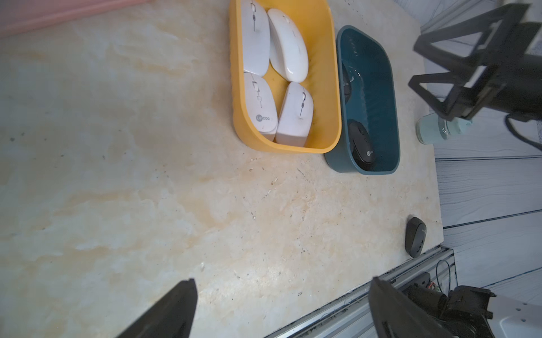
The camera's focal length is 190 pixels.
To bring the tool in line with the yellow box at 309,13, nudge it right.
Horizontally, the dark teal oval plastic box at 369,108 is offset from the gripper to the right.
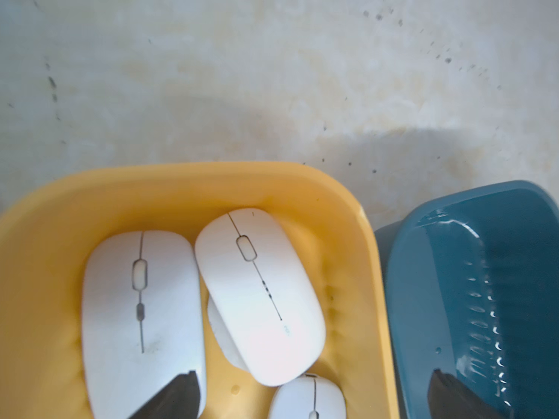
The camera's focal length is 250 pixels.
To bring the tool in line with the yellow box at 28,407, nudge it left.
